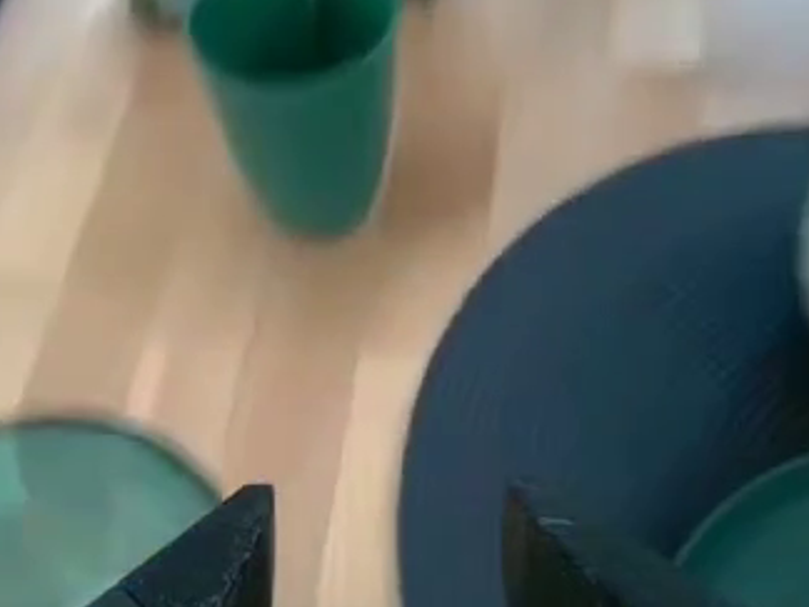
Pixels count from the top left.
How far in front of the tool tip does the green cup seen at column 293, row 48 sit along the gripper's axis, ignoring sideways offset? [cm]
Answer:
Around 26.8 centimetres to go.
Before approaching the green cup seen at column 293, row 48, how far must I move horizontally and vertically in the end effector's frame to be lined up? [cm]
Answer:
It's 1.8 centimetres to the left and 6.8 centimetres up.
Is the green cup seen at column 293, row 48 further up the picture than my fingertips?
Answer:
Yes.
